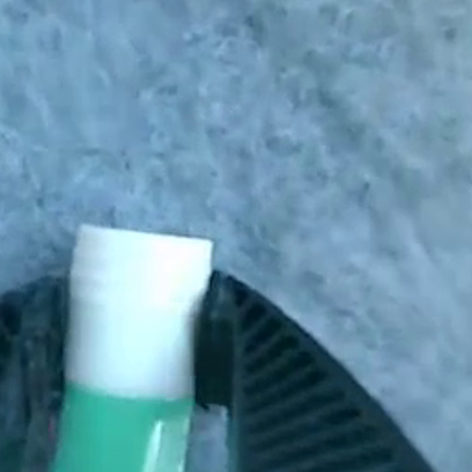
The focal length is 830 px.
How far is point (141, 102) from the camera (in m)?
0.130
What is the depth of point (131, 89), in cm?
13.0
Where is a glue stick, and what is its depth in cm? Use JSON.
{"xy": [137, 283], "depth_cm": 11.2}
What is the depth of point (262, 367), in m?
0.102
